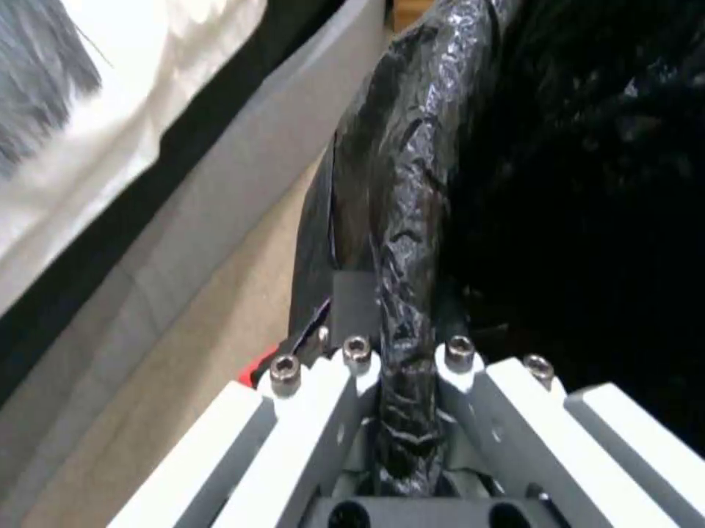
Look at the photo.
Q1. Estimate how far from the lens the surface at <652, 430> is.
A1. ~6.8 cm

Q2. Estimate how far from the lens the surface at <352, 369> is.
A2. ~9.3 cm

Q3. Estimate how far from the lens the surface at <57, 405> is.
A3. ~47.1 cm

Q4. Estimate how far from the lens the surface at <62, 173> is.
A4. ~33.0 cm

Q5. Estimate how far from the lens the surface at <43, 383> is.
A5. ~44.4 cm

Q6. Estimate how far from the lens the surface at <134, 24> is.
A6. ~37.3 cm

